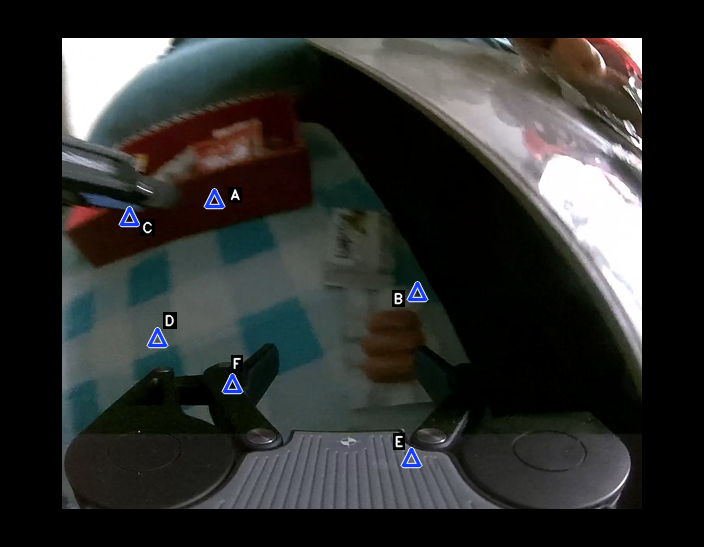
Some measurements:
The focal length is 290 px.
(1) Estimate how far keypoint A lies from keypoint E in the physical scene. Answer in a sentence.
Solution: That's roughly 9.9 in.
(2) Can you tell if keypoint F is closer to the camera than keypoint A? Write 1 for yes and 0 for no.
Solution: 1
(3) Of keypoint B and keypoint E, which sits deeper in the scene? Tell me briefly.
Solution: Keypoint B, I'd say.
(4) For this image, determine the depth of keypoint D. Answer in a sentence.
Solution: It's about 8.0 in away.
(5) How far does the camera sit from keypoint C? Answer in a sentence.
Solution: It's about 8.3 in away.
